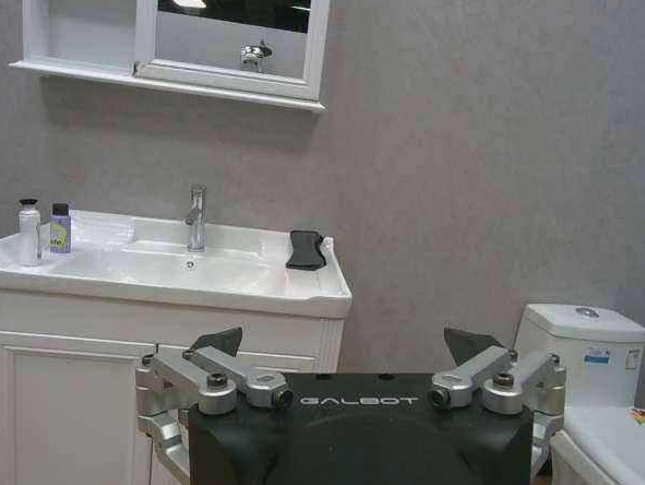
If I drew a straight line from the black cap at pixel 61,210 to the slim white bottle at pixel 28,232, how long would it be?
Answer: 4.8 inches.
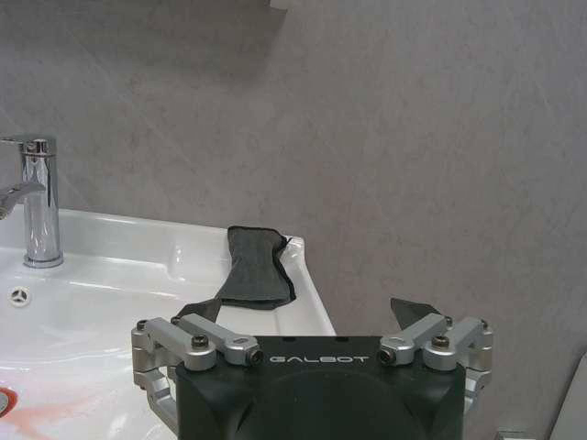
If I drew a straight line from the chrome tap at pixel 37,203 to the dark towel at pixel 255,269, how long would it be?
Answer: 12.4 inches.
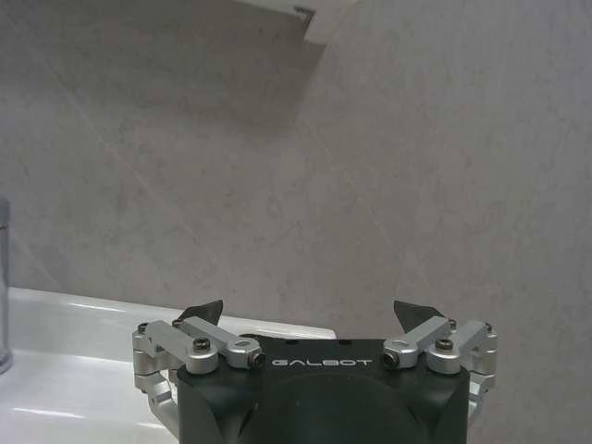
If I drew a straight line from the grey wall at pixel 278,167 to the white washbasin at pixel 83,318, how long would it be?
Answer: 11.7 inches.
